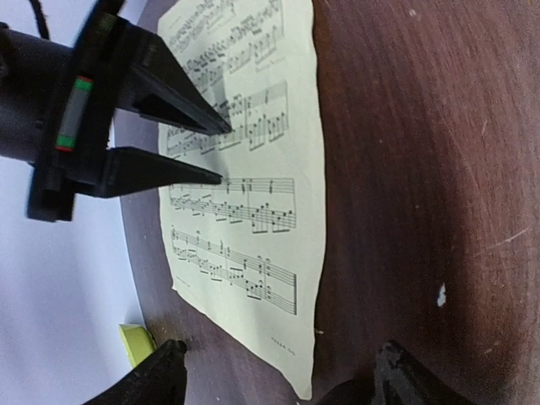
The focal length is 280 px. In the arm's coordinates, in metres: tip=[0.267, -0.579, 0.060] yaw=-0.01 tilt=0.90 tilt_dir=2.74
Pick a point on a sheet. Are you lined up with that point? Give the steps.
Sheet: pixel (245, 238)
Going straight down, the gripper lands at: (348, 322)
Offset right in the image ≈ -0.075 m
Offset up in the image ≈ 0.027 m
Image right, in the arm's axes = (cos(yaw), sin(yaw)) = (cos(-0.01), sin(-0.01)) = (1.000, -0.010)
Image up, in the arm's axes = (-sin(yaw), cos(yaw)) = (0.010, 1.000)
Move = offset right * image right + offset up * image up = -0.075 * (1.000, -0.010) + 0.027 * (0.010, 1.000) = (-0.075, 0.028) m
Goal = tip + move = (0.267, -0.579) + (-0.075, 0.028) = (0.192, -0.551) m
Distance to move = sqrt((-0.075)^2 + 0.028^2) = 0.080 m
Lined up (within 0.02 m)? 0.080 >= 0.02, so no
